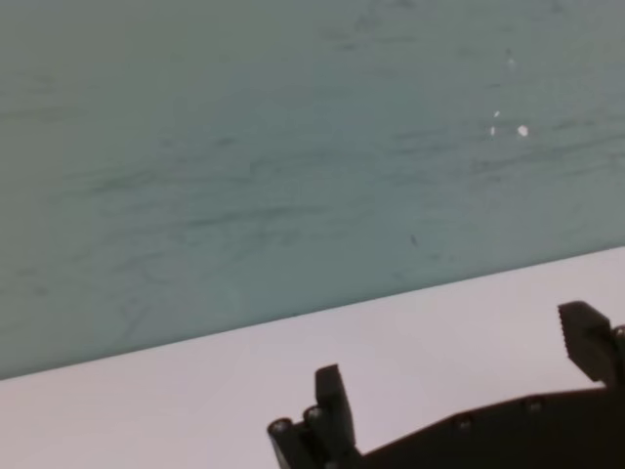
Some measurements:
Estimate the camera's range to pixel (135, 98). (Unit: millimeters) The camera is 458 mm from pixel (135, 98).
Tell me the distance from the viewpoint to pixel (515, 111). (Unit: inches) It's 19.7 in away.
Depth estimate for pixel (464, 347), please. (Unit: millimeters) 427 mm.
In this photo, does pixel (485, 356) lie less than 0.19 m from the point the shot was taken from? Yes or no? no
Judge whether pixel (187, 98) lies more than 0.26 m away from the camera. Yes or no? yes
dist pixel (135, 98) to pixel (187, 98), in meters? roughly 0.040 m
